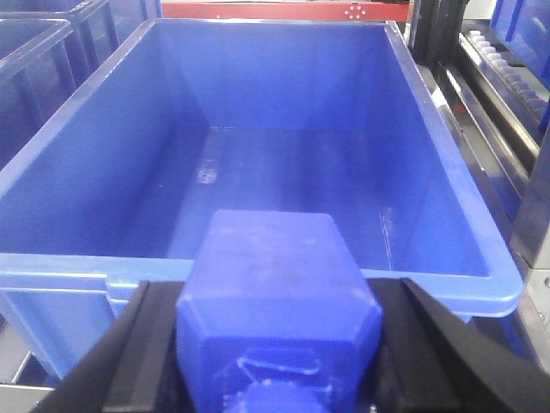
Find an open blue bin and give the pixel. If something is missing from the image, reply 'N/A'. (259, 155)
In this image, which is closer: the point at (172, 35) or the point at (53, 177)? The point at (53, 177).
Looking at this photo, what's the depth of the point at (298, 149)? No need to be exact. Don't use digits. Twenty-five inches.
